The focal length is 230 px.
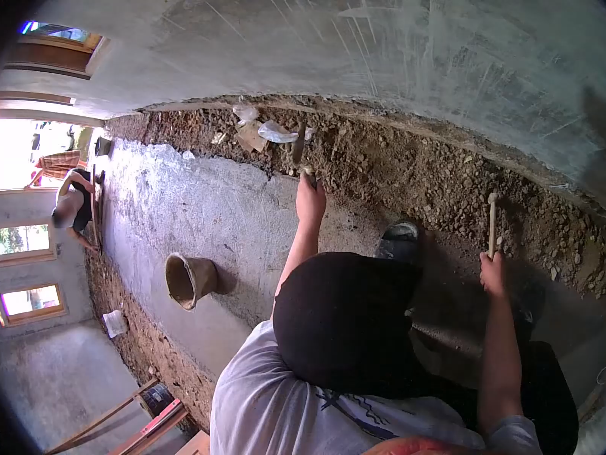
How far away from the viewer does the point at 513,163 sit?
452 mm

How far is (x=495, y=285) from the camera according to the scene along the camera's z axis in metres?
0.411

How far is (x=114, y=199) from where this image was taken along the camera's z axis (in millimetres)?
1625

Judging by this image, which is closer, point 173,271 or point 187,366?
point 173,271

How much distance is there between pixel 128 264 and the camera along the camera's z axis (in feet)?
4.916

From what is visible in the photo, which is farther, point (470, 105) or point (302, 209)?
point (302, 209)

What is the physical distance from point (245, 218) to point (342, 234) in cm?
39.6

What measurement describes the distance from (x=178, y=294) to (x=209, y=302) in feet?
0.543

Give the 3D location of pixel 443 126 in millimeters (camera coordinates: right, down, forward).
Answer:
(369, -275, 500)

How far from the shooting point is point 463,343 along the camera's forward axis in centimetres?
57.9

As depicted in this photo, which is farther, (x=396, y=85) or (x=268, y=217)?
(x=268, y=217)

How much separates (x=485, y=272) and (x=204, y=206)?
3.597 ft

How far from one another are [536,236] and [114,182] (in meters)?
2.790

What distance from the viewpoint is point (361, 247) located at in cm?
71.3

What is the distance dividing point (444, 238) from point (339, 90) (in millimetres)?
514

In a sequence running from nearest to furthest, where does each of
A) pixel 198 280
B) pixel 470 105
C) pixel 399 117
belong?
pixel 470 105 → pixel 399 117 → pixel 198 280

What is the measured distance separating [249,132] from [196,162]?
348mm

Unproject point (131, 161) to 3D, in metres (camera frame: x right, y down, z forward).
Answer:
(-1.375, -0.514, 1.430)

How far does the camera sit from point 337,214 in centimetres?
74.7

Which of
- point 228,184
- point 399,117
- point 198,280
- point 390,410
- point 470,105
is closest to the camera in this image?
point 390,410

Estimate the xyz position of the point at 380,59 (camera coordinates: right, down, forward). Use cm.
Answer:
(12.8, -29.6, 31.6)

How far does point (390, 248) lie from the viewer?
2.005 feet

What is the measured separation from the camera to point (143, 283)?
1.370m
